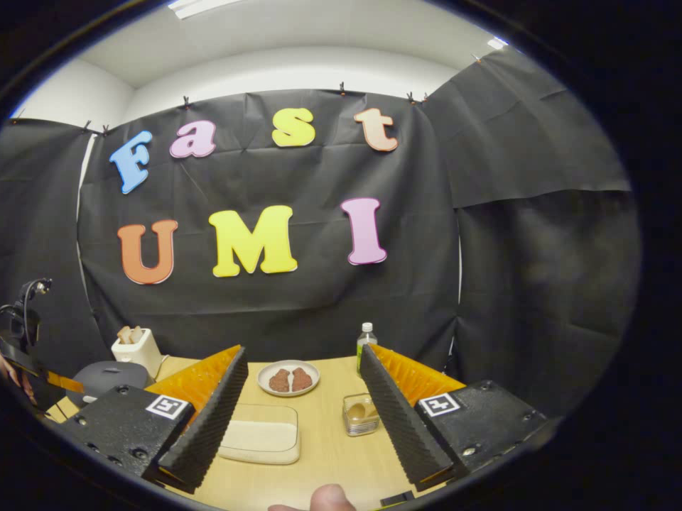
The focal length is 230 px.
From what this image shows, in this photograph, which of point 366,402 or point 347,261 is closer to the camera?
point 366,402

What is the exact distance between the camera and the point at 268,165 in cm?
89.8

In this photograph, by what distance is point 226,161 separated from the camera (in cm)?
84.2

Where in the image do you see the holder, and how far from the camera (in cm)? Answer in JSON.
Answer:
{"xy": [361, 414], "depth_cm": 38.4}

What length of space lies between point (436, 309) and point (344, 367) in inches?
20.95

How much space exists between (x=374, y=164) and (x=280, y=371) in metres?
1.067

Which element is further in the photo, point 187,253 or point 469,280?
point 469,280

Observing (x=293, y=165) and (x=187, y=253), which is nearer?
(x=187, y=253)

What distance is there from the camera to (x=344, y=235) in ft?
3.142

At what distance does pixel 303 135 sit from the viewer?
940mm

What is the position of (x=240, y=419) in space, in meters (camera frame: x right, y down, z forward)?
(-0.235, 0.494, 0.404)

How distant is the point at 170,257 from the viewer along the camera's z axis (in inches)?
30.02

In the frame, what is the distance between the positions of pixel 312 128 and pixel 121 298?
1306 mm

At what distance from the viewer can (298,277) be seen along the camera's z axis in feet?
3.015

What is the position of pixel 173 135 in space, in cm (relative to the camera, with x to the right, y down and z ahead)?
(-78.0, -69.9, 74.3)

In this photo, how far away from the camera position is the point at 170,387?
6.6 cm

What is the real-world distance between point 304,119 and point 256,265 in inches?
33.15

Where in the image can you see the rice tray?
[263, 433]

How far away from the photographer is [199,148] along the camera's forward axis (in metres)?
0.799

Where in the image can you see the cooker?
(106, 377)
